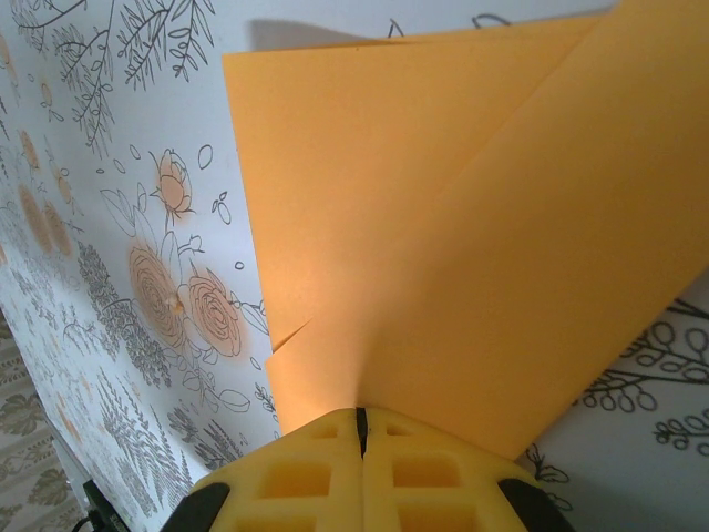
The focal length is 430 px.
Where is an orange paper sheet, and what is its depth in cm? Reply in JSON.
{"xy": [471, 282], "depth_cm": 6.3}
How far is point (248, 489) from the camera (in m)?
0.061
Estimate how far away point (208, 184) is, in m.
0.106
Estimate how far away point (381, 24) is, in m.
0.061
